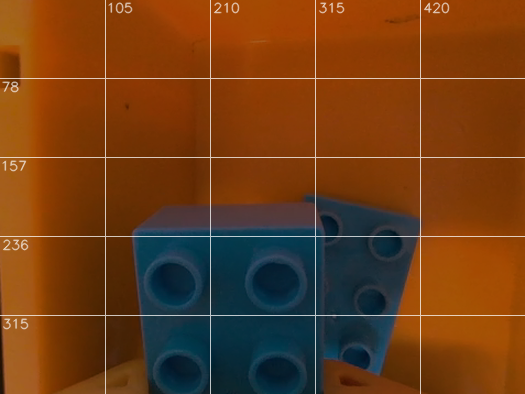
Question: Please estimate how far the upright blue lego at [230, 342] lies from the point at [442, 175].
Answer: Around 89 mm.

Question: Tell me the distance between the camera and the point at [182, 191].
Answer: I'd estimate 132 mm.

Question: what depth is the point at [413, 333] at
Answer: It's about 134 mm away.

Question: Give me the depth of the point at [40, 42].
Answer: Estimated at 74 mm.

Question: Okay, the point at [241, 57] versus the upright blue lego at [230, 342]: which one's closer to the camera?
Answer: The upright blue lego at [230, 342], by the look of it.

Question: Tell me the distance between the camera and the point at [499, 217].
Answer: Around 129 mm.

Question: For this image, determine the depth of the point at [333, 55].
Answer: I'd say 133 mm.

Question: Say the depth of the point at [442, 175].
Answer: Its depth is about 130 mm.

